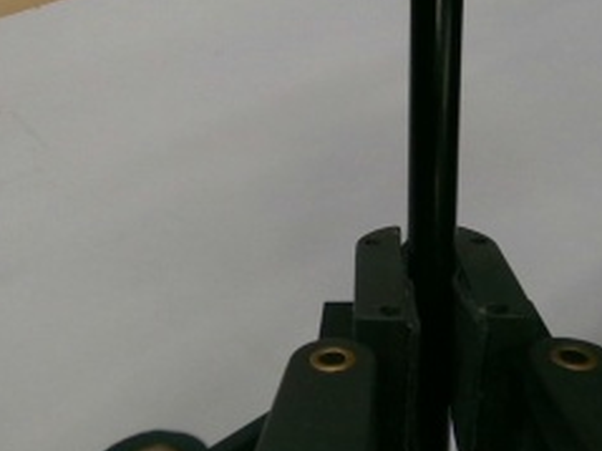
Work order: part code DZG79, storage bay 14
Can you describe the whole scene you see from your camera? My dark gripper is at the bottom right, with brass-coloured rings at its joints and a glossy black rod running upward from between its fingers. Behind it is a plain, pale grey surface, with a small tan patch in the top left corner.
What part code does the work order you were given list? The work order lists part code DZG79.
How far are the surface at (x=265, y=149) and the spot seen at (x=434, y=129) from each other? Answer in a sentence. Going straight from the surface at (x=265, y=149) to the spot seen at (x=434, y=129) covers 20 cm.
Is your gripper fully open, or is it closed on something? It is closed on something rather than fully open.
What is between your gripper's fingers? A thin black rod
